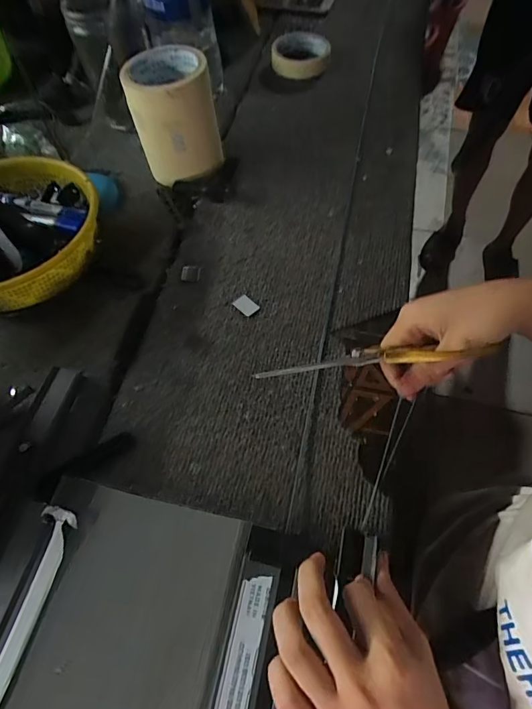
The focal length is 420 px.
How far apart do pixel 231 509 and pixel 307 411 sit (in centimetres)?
10.6

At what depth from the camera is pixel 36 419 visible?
14.47 inches

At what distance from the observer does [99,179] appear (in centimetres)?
53.5

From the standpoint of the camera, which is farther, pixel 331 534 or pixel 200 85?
pixel 200 85

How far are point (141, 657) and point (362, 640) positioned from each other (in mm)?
147

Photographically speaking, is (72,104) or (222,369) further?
(72,104)

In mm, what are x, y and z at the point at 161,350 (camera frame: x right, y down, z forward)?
(-103, -4, 413)

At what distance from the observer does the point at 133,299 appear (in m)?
0.443

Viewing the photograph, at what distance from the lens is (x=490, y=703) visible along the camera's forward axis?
30.4cm

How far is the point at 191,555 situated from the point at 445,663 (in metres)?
0.229

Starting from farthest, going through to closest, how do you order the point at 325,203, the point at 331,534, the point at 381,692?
1. the point at 325,203
2. the point at 331,534
3. the point at 381,692

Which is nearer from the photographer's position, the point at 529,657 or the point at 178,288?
the point at 529,657

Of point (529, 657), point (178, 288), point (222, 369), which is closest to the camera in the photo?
point (529, 657)

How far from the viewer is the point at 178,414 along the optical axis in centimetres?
37.9

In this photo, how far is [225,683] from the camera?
266 mm

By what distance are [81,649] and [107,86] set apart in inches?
24.70

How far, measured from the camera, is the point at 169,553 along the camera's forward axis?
1.007 ft

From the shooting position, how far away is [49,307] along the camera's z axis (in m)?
0.453

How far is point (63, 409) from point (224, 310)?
0.177 m

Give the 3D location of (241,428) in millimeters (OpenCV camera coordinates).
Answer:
(-22, 65, 371)

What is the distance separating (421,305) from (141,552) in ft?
0.934

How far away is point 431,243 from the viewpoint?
1.632 metres

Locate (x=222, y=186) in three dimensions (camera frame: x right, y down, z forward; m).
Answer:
(-0.052, -0.203, 0.509)
